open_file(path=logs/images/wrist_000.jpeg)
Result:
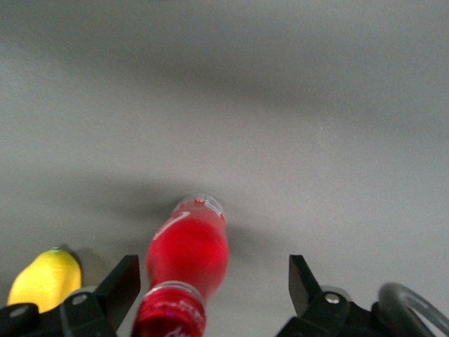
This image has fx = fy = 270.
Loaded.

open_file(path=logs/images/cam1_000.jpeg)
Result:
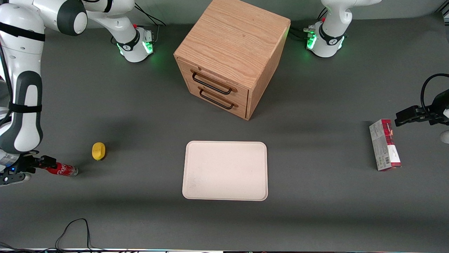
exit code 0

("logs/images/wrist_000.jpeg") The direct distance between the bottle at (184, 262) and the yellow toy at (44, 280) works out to 170 millimetres.
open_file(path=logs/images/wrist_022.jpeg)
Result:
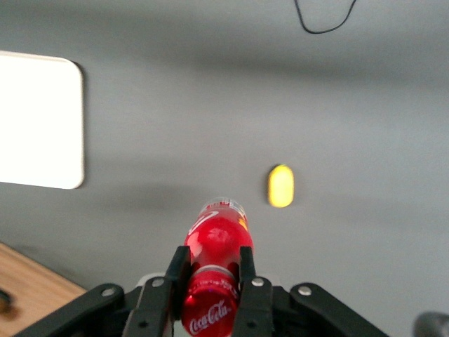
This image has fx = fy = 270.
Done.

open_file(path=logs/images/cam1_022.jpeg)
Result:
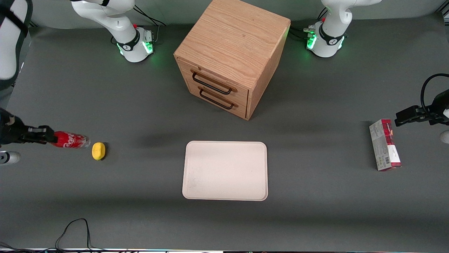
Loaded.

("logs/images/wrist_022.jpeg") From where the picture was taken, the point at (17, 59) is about 530 millimetres away.
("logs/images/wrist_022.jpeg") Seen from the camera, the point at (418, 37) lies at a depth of 516 millimetres.
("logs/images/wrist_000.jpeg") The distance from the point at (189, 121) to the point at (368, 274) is 251 millimetres.
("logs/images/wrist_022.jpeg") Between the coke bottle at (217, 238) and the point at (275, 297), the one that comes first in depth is the point at (275, 297).
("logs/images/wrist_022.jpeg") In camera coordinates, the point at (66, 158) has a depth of 571 millimetres.
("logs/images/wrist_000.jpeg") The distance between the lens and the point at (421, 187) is 288 millimetres.
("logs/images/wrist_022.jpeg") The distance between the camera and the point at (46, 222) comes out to 603 millimetres.
